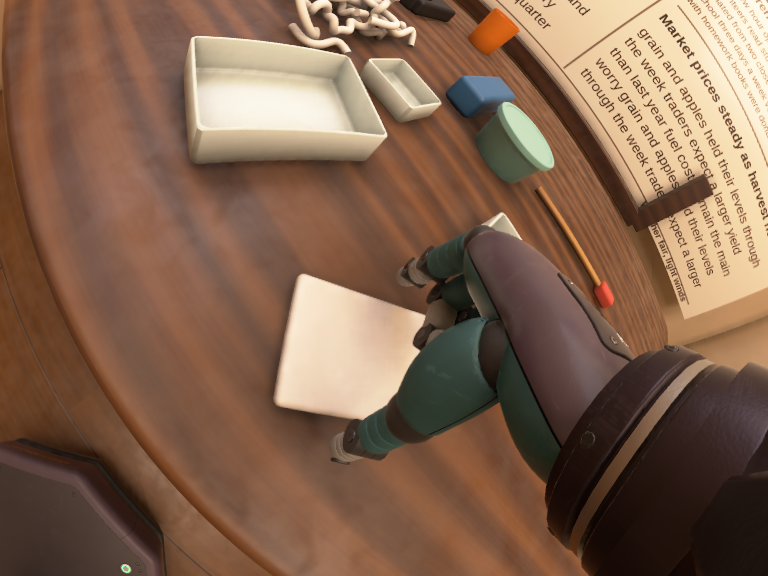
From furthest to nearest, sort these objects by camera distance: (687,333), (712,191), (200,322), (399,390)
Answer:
(687,333) > (712,191) > (200,322) > (399,390)

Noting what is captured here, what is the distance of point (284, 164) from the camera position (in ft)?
0.755

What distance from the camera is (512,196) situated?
40.8 cm

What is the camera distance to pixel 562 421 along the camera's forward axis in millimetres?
65

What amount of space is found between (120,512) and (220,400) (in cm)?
58.7

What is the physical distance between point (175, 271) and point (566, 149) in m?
0.815

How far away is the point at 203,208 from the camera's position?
0.610ft

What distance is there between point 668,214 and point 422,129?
3.158ft

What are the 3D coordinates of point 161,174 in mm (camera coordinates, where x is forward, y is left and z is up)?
(175, 140, 71)

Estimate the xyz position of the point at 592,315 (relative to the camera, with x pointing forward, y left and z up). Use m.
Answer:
(0.084, -0.059, -0.008)

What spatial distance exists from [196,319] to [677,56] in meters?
1.241

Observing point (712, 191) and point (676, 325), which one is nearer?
point (712, 191)

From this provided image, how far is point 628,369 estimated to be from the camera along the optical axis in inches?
2.41

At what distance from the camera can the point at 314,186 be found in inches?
9.40

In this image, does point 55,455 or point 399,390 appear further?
point 55,455

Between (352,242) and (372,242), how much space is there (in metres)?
0.017

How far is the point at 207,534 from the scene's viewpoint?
0.625 m

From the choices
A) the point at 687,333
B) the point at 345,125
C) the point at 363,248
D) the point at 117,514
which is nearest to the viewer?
the point at 363,248

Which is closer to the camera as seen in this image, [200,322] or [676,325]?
[200,322]

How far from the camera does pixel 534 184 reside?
47.0 centimetres

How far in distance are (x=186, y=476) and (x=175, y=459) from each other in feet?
0.034

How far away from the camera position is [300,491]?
0.163 metres

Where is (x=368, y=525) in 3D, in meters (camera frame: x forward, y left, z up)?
(0.175, 0.010, -0.146)
